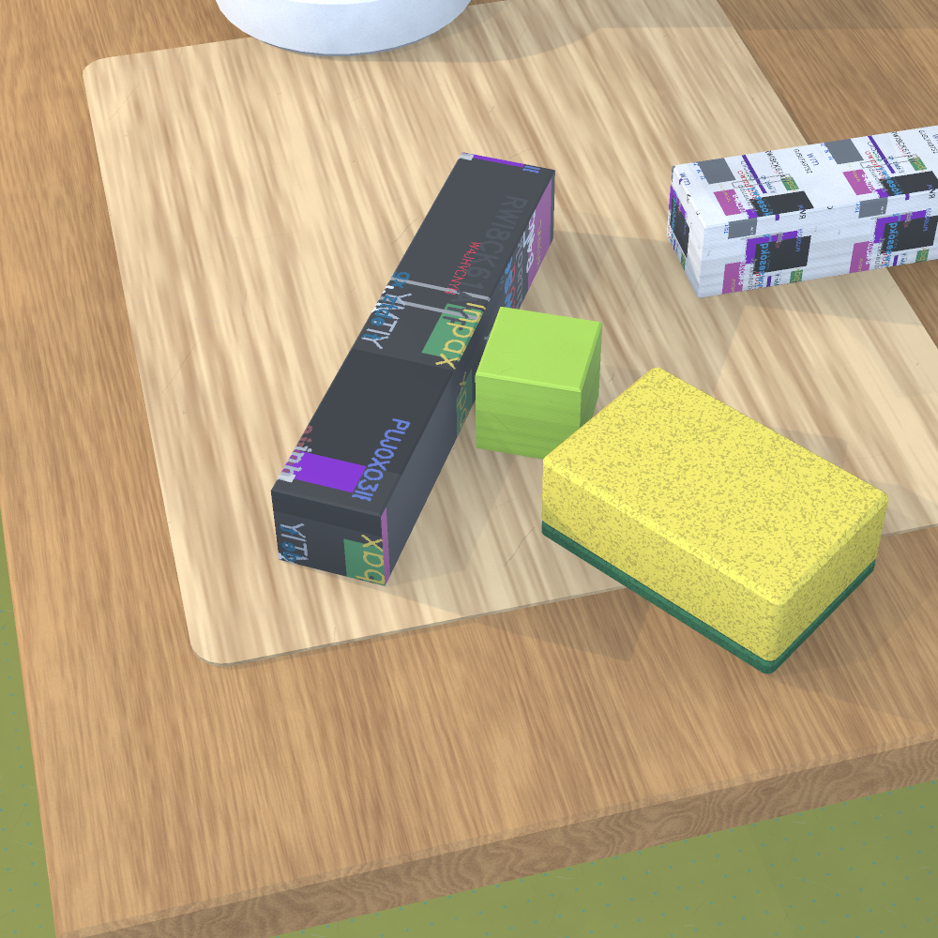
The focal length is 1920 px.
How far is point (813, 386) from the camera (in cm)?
75.2
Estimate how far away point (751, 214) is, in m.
0.77
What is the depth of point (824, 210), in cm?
77.2
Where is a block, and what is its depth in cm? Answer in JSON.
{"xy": [536, 382], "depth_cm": 69.8}
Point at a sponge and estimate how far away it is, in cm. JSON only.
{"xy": [712, 517], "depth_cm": 65.0}
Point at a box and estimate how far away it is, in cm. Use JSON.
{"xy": [413, 372], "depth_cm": 70.5}
